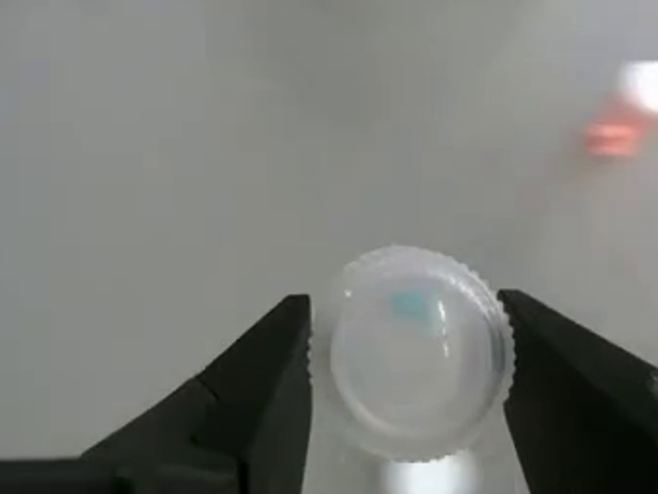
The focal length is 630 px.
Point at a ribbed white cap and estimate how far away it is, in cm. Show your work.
Position in the image: (413, 351)
Edge pixels: (415, 248), (415, 462)
Size in the image = 462 − 248 = 214 px
Real size ≈ 3.2 cm
Distance from the camera = focal length × real size ÷ size in the image = 630 × 3.2 ÷ 214 = 9.4 cm
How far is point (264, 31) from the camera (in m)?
0.334
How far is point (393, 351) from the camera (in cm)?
9.5
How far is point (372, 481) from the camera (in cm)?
27.3
